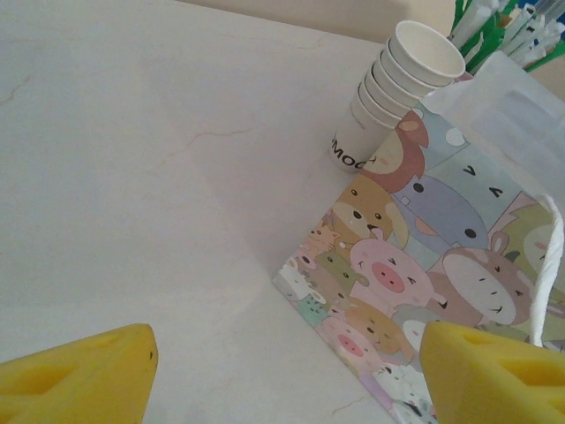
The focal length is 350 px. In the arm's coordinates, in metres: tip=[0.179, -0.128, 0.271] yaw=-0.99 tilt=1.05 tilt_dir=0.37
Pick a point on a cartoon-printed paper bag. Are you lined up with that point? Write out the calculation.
Cartoon-printed paper bag: at (433, 238)
Spot straight below the gripper: (189, 403)
Offset right in the image ≈ 0.109 m
Offset up in the image ≈ 0.075 m
Image right, in the arm's axes = (cos(yaw), sin(yaw)) = (cos(-0.99), sin(-0.99)) = (0.549, -0.836)
Image up, in the arm's axes = (-sin(yaw), cos(yaw)) = (0.836, 0.549)
Move = offset right × image right + offset up × image up = 0.109 × (0.549, -0.836) + 0.075 × (0.836, 0.549) = (0.123, -0.050) m
Target = tip + move = (0.179, -0.128) + (0.123, -0.050) = (0.302, -0.178) m
Length of the move = √(0.123² + (-0.050)²) = 0.133 m
Lined up (within 0.02 m)? 0.133 ≥ 0.02, so no
